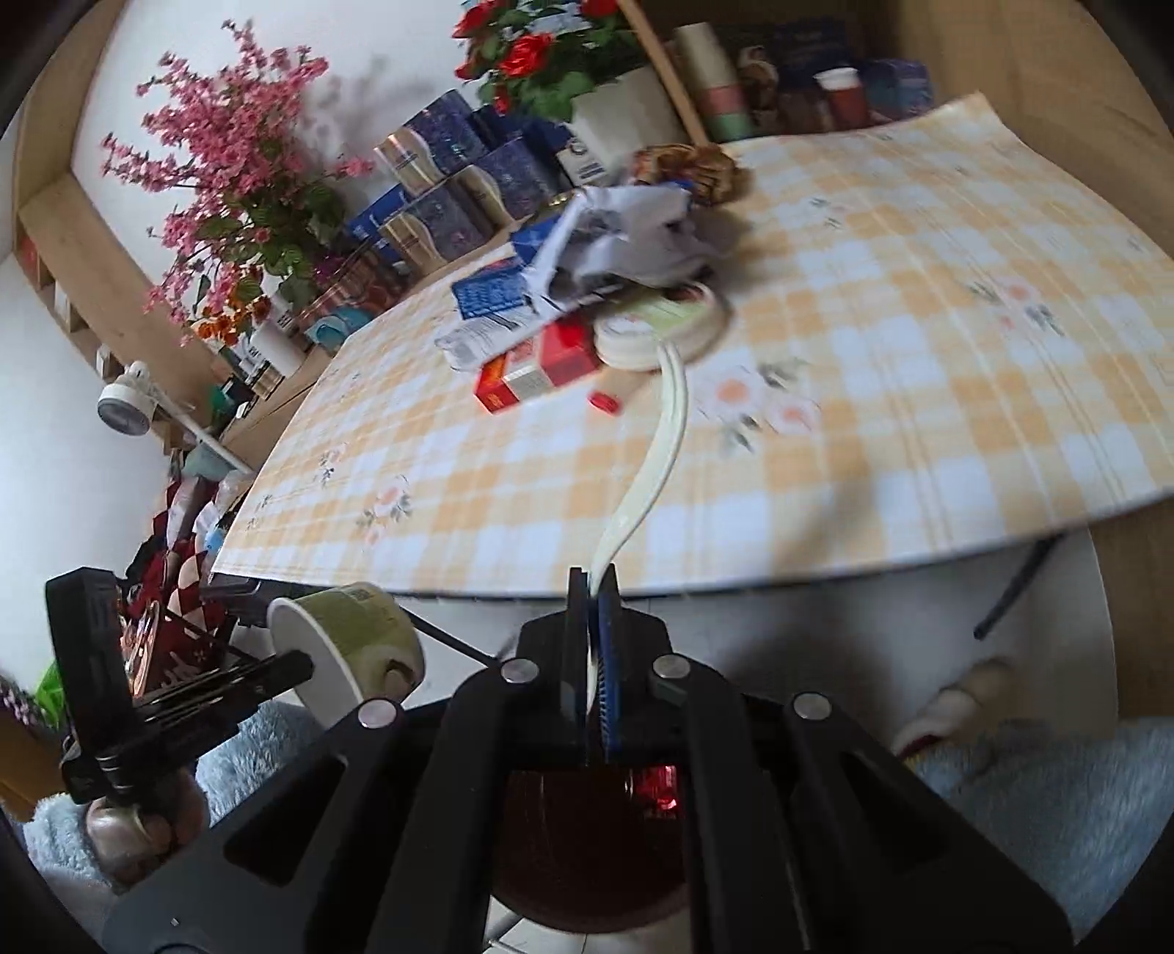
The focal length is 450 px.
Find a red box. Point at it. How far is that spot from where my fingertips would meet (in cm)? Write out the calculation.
Where the fingertips would meet: at (591, 595), depth ≈ 12.9 cm
Red box: at (560, 352), depth ≈ 29.6 cm
Forward = object depth - fingertip depth = 29.6 - 12.9 = 16.7 cm
Right of the fingertips ≈ -2.0 cm
Down from the fingertips ≈ -11.6 cm
Distance = sqrt(forward^2 + right^2 + down^2) = sqrt(16.7^2 + (-2.0)^2 + (-11.6)^2) = 20.4 cm
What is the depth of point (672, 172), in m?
0.364
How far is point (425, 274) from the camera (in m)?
0.928
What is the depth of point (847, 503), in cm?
16.7
